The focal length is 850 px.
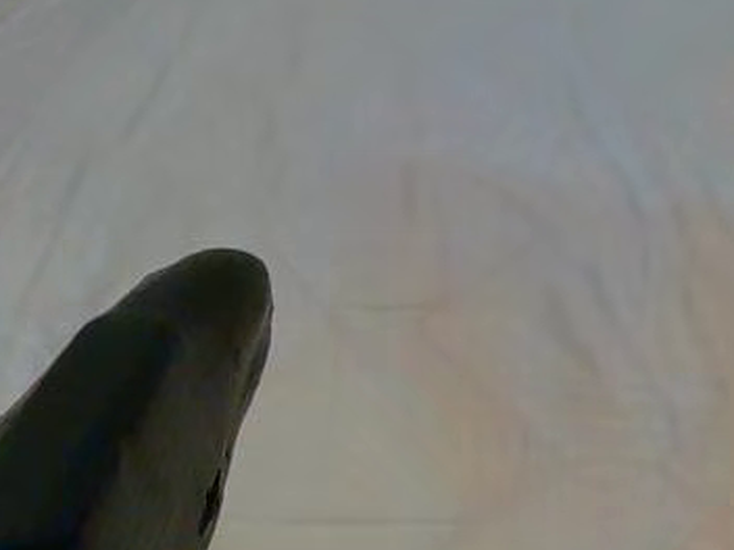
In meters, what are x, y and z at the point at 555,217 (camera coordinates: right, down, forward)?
(0.096, -0.029, 0.426)

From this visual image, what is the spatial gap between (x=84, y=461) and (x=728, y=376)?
0.312 meters

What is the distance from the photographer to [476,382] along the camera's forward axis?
353 millimetres

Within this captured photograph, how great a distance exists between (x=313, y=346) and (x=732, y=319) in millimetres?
182

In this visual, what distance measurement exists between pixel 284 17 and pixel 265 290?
0.618m

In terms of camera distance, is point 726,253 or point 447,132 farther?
point 447,132

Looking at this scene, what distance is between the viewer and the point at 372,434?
0.340 m

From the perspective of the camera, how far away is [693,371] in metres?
0.335

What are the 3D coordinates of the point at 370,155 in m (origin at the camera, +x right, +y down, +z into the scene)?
(0.002, -0.071, 0.504)

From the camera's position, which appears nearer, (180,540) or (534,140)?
(180,540)

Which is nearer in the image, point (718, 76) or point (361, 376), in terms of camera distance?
point (361, 376)

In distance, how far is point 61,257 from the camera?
0.479 metres

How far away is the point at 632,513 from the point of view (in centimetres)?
29.6

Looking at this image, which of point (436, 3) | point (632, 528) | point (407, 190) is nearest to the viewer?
point (632, 528)

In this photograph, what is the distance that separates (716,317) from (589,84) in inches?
8.61

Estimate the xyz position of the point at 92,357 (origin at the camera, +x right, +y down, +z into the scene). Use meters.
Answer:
(-0.023, 0.007, 0.076)

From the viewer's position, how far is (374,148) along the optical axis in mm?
508

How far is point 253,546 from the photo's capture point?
12.27 inches

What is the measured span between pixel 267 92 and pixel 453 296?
0.264 m

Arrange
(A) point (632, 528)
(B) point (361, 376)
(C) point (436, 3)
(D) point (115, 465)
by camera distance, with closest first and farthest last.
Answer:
(D) point (115, 465) < (A) point (632, 528) < (B) point (361, 376) < (C) point (436, 3)

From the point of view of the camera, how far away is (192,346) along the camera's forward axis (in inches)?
3.21

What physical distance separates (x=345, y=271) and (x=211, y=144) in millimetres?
175

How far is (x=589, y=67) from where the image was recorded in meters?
0.536
